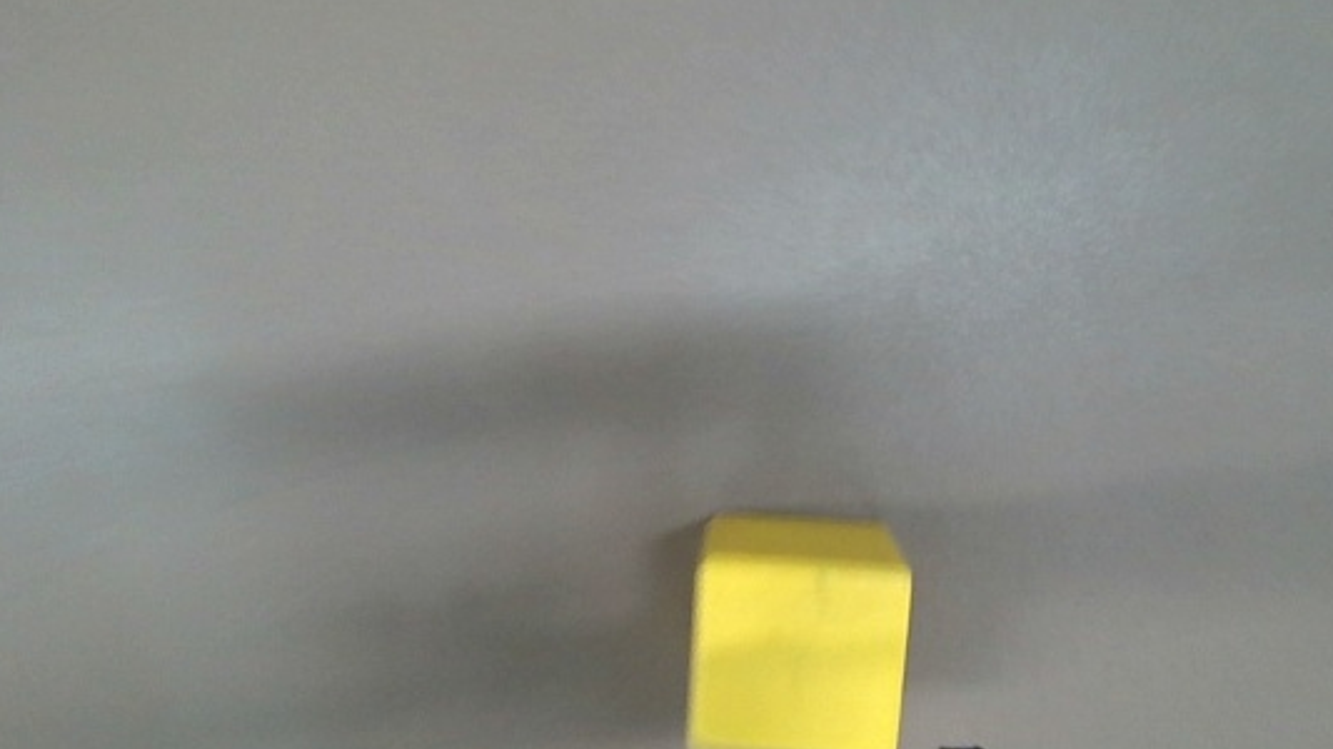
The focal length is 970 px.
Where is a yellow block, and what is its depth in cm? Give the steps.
Location: (802, 640)
Edge pixels: (692, 634), (906, 651)
Apparent size = sqrt((906 - 692)**2 + (651 - 634)**2) = 215 px
Actual size ~ 4.9 cm
Depth = focal length * actual size / apparent size = 970 * 4.9 / 215 = 22.1 cm
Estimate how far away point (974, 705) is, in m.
0.269
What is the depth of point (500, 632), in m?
0.272
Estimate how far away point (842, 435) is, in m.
0.262
